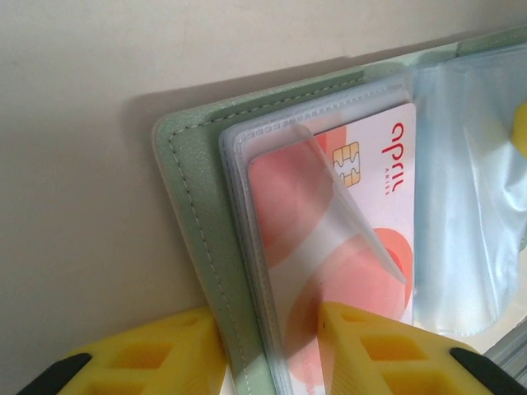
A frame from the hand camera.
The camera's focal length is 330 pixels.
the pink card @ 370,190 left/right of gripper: Right
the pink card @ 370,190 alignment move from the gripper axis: 2.8 centimeters to the right; 3.5 centimeters up
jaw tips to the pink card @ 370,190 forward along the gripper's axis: 1.2 centimeters
